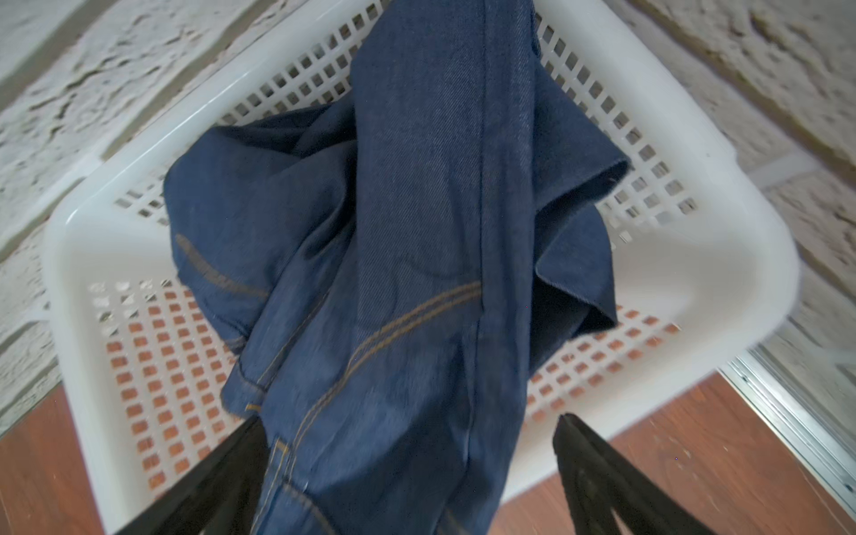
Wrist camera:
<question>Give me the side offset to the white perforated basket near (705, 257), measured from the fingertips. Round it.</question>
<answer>right by 14 centimeters</answer>
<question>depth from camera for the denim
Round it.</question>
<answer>approx. 14 centimeters</answer>
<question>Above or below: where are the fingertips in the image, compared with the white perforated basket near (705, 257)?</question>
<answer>below</answer>
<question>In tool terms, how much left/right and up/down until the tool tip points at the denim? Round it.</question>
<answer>left by 1 centimeter, up by 3 centimeters</answer>
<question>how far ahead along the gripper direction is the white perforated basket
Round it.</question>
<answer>approx. 7 centimeters</answer>
